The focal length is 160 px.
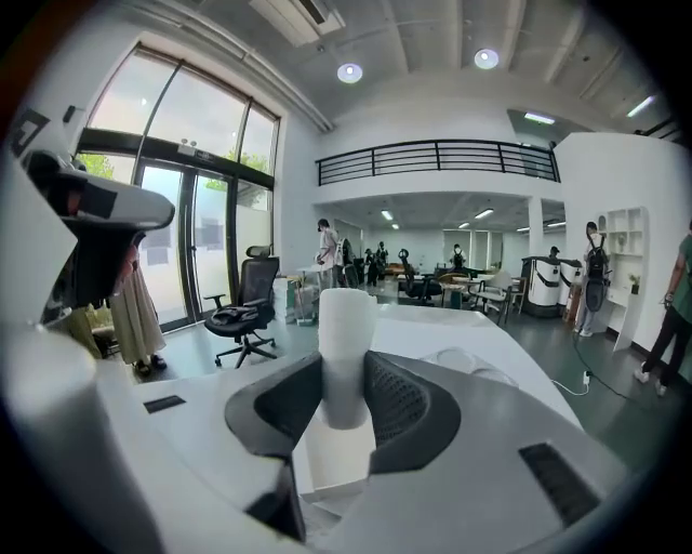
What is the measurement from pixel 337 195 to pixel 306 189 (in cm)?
80.3

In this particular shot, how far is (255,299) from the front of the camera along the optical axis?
4.873 feet

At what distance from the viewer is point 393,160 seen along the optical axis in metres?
3.260

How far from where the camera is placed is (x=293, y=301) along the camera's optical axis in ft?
7.612

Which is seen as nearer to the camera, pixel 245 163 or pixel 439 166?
pixel 245 163

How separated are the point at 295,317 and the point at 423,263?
5.703m

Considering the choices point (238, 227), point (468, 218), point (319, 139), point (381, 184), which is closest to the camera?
point (238, 227)

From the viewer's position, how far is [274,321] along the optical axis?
2.281 m

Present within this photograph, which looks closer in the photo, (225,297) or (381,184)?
(225,297)

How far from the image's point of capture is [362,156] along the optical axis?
137.87 inches

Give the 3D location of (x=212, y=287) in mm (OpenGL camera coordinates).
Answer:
(-2223, -220, -2234)

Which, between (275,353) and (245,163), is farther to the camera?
(245,163)

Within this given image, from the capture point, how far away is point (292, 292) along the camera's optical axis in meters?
2.301

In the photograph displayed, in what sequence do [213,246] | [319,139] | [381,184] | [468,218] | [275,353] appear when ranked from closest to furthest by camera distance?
[275,353], [213,246], [381,184], [319,139], [468,218]

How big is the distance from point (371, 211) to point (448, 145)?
2887mm

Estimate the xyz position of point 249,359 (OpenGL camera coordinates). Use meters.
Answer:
(-0.970, -0.850, -1.360)

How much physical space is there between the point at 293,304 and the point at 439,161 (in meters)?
4.049

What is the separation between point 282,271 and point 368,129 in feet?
13.405

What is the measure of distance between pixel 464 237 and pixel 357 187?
496.0 cm

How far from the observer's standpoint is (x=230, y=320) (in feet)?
3.796

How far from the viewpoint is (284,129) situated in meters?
2.815

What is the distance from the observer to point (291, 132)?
296.2cm

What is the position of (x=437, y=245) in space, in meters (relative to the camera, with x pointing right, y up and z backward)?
(3.616, 1.159, -5.993)
